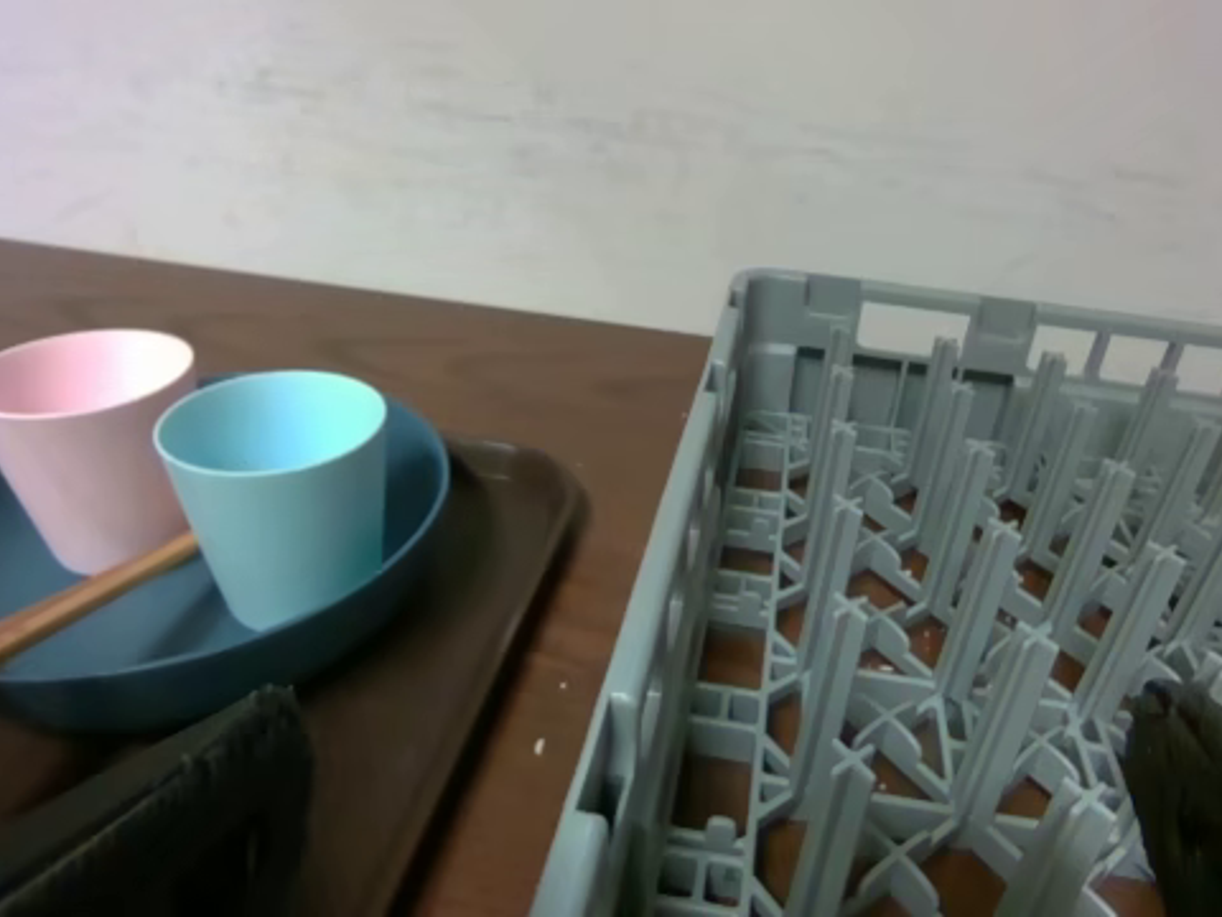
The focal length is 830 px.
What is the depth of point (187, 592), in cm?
33.3
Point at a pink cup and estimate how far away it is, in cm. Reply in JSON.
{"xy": [59, 373], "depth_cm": 33.2}
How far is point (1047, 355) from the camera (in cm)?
42.8
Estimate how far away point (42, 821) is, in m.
0.064
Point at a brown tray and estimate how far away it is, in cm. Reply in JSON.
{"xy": [393, 704], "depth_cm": 30.3}
